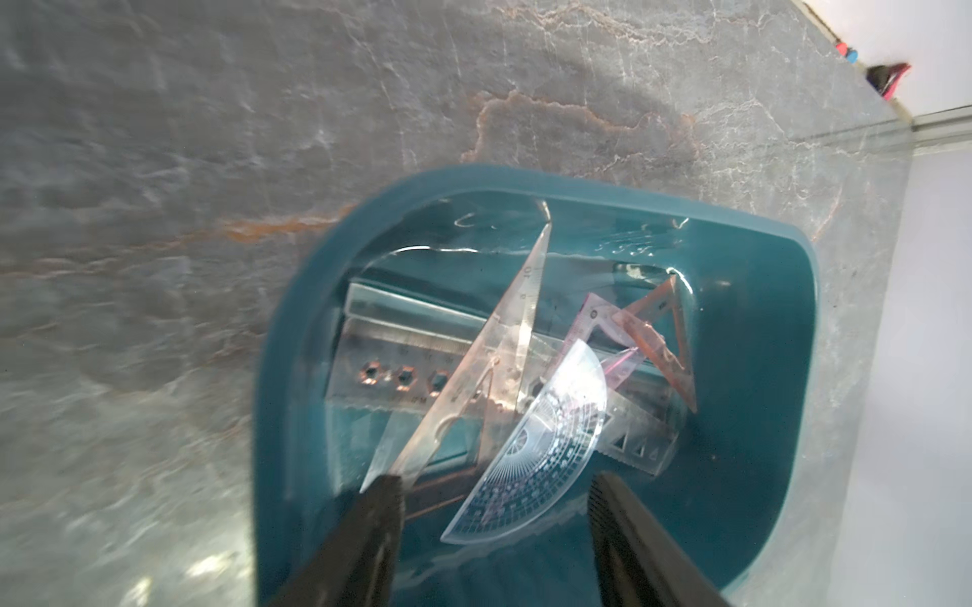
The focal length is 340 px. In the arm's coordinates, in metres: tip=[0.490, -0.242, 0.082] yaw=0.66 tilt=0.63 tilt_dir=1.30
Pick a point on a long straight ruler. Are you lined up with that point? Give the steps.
Long straight ruler: at (420, 337)
Going straight down, the gripper lands at: (422, 417)
Error right in the picture ≈ 0.000 m
Error up in the picture ≈ 0.032 m
Picture right, in the arm's axes = (cos(yaw), sin(yaw)) = (cos(0.66), sin(0.66)) = (0.790, 0.613)
Picture up, in the arm's axes = (-sin(yaw), cos(yaw)) = (-0.613, 0.790)
Move = error right × picture right + error up × picture up = 0.000 × (0.790, 0.613) + 0.032 × (-0.613, 0.790) = (-0.020, 0.025) m
Target = tip + move = (0.490, -0.242) + (-0.020, 0.025) = (0.470, -0.217) m
Length of the move = √((-0.020)² + 0.025²) = 0.032 m
Lined up (within 0.02 m)? 0.032 ≥ 0.02, so no
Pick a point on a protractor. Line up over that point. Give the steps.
Protractor: at (547, 436)
Going straight down, the gripper lands at: (422, 417)
Error right in the picture ≈ 0.061 m
Error up in the picture ≈ -0.021 m
Picture right, in the arm's axes = (cos(yaw), sin(yaw)) = (cos(0.66), sin(0.66)) = (0.790, 0.613)
Picture up, in the arm's axes = (-sin(yaw), cos(yaw)) = (-0.613, 0.790)
Move = error right × picture right + error up × picture up = 0.061 × (0.790, 0.613) + (-0.021) × (-0.613, 0.790) = (0.061, 0.021) m
Target = tip + move = (0.490, -0.242) + (0.061, 0.021) = (0.551, -0.221) m
Length of the move = √(0.061² + 0.021²) = 0.065 m
Lined up already (within 0.02 m)? 0.065 ≥ 0.02, so no
